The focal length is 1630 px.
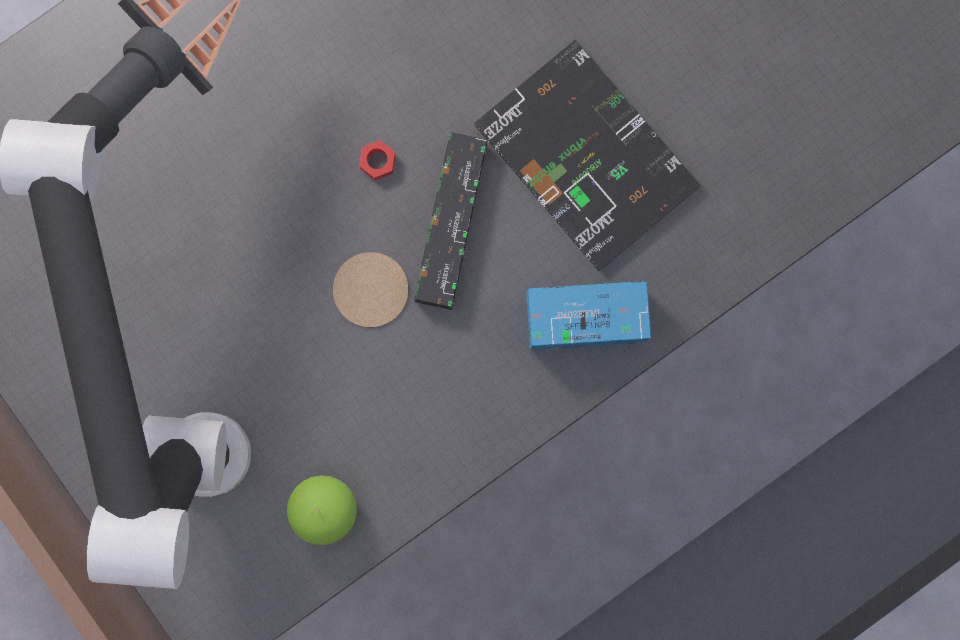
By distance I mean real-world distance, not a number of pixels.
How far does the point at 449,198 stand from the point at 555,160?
0.437ft

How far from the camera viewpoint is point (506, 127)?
1897 millimetres

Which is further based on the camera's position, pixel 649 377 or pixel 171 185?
pixel 649 377

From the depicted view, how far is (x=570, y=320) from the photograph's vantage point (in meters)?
1.823

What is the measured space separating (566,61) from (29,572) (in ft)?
4.434

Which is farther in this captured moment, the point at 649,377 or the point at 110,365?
the point at 649,377

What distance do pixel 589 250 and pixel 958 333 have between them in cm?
107.8

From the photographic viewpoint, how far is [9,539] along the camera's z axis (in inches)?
105.80

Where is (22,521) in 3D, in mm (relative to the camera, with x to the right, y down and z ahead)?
(-484, 213, 1727)

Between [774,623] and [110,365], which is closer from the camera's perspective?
[110,365]

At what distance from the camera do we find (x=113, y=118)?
1.598 m

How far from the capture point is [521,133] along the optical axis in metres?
1.897

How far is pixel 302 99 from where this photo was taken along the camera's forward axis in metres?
1.914

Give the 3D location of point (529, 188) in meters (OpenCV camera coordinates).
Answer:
(0.058, -0.153, 1.905)

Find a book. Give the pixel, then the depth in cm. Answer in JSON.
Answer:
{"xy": [587, 155], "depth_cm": 189.5}

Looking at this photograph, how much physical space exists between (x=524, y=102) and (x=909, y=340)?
109.4 cm

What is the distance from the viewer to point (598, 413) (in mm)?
2709

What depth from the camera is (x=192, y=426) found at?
5.525 ft
